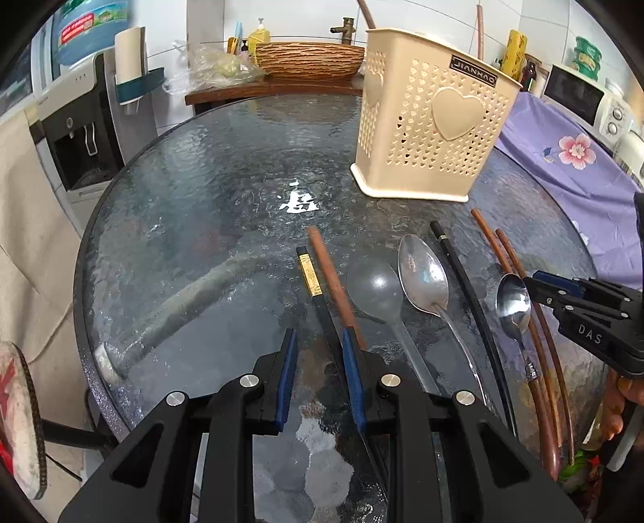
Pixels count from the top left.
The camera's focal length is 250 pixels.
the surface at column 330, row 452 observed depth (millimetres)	100
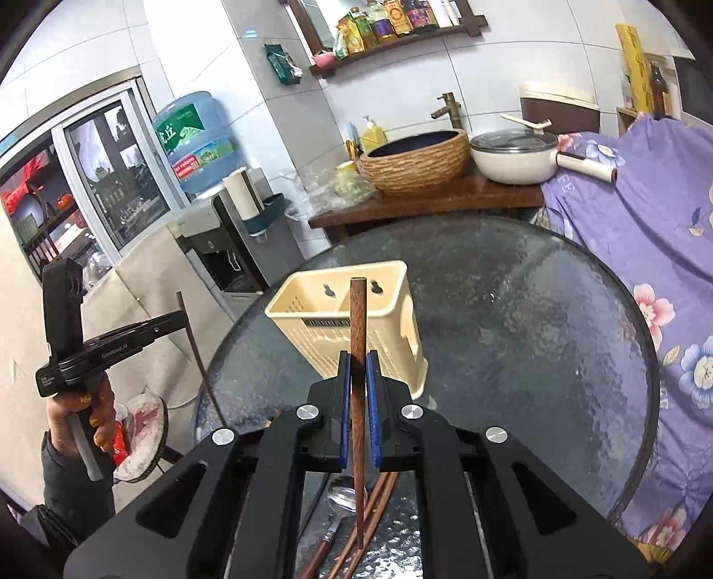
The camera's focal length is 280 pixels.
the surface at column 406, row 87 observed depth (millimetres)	905
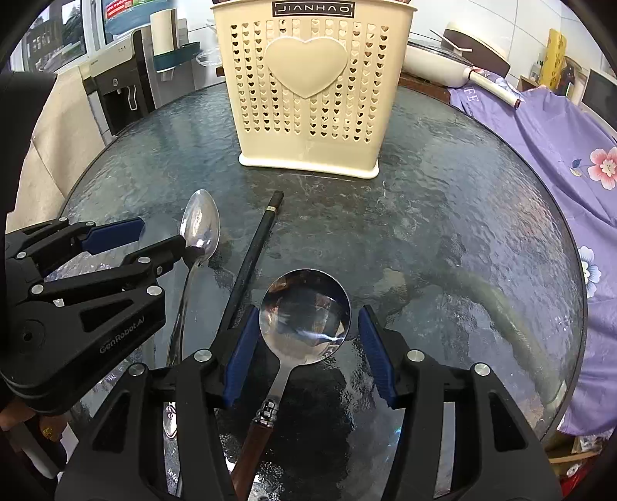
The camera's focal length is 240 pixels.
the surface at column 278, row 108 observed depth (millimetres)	166
